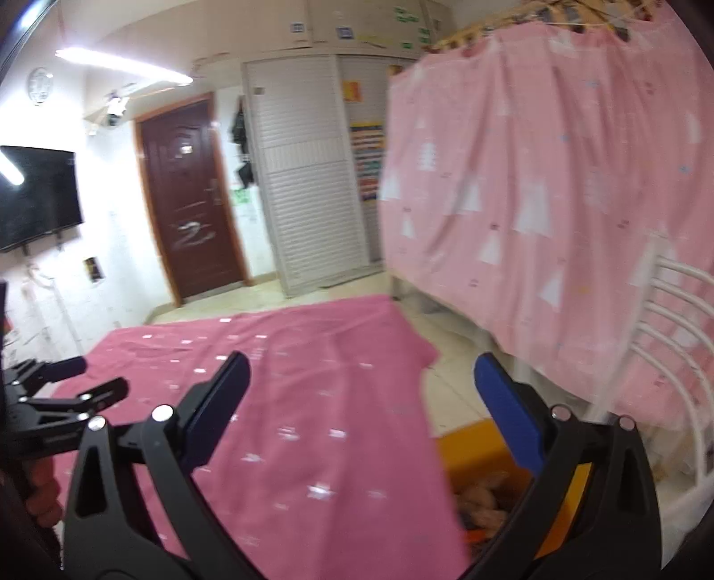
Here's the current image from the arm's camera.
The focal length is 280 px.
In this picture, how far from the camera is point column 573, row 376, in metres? 0.661
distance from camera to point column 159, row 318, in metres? 2.252
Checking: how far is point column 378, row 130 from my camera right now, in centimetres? 214.0
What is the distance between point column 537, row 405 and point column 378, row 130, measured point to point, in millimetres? 2479
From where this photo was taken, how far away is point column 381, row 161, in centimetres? 224.1
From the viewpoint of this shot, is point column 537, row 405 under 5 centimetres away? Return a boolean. false
